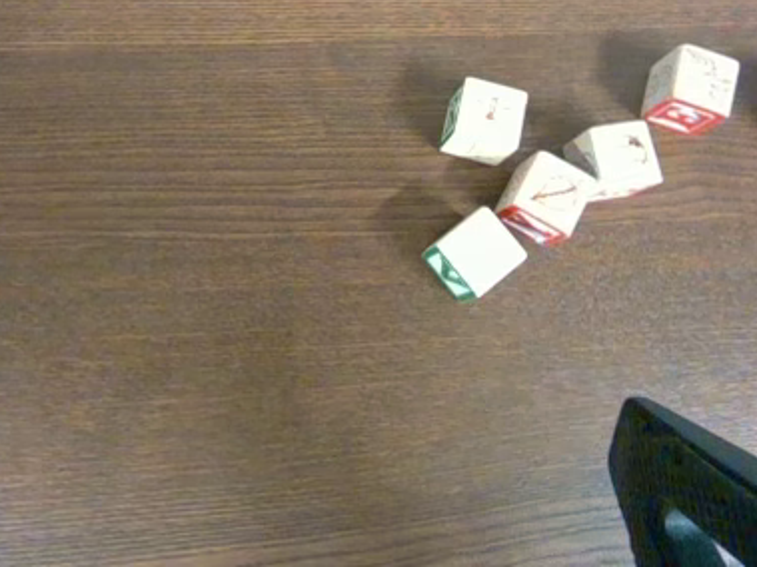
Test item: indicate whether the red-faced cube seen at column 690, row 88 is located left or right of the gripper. right
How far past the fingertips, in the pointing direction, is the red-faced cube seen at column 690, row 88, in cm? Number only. 23.6
